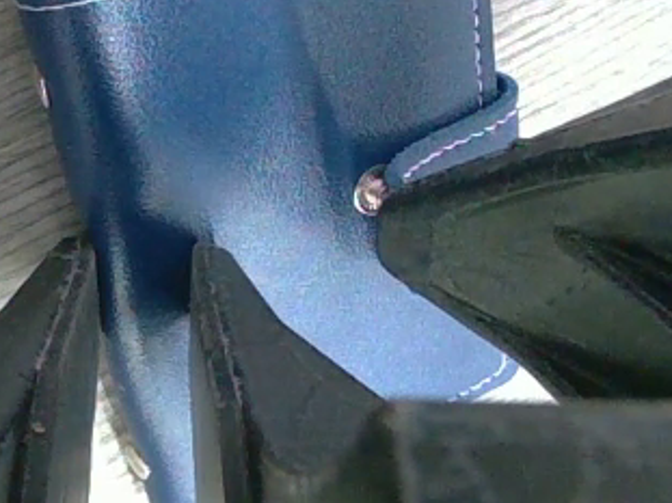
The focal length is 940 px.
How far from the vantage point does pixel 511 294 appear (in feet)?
0.444

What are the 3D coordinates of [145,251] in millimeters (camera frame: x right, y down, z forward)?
(-28, 0, 138)

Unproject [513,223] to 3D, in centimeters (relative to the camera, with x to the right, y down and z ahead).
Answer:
(2.2, -0.4, 12.7)

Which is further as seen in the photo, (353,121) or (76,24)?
(353,121)

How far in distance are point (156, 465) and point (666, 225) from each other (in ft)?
0.301

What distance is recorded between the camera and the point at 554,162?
0.390 feet

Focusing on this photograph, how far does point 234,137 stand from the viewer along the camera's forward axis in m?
0.138

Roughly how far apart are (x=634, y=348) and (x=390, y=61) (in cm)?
5.6

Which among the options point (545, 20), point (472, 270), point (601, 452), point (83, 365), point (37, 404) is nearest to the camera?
point (601, 452)

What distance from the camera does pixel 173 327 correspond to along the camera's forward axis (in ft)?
0.484

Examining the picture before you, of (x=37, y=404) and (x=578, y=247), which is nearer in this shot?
(x=37, y=404)

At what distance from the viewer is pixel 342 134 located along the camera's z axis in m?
0.151

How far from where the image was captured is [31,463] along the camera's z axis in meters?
0.073

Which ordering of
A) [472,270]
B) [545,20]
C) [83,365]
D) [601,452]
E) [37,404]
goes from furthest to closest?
[545,20]
[472,270]
[83,365]
[37,404]
[601,452]

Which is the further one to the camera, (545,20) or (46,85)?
(545,20)

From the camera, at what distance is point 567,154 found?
11.7 cm

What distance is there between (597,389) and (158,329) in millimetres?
62

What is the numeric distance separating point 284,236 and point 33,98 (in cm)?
4.6

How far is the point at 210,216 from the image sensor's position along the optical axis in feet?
0.467

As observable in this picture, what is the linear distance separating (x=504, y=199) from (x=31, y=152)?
69 mm

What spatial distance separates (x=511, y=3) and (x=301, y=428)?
4.88 inches

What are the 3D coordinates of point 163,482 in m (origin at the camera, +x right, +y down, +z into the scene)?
(-0.030, 0.040, 0.163)

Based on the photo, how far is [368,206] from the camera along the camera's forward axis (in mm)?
159
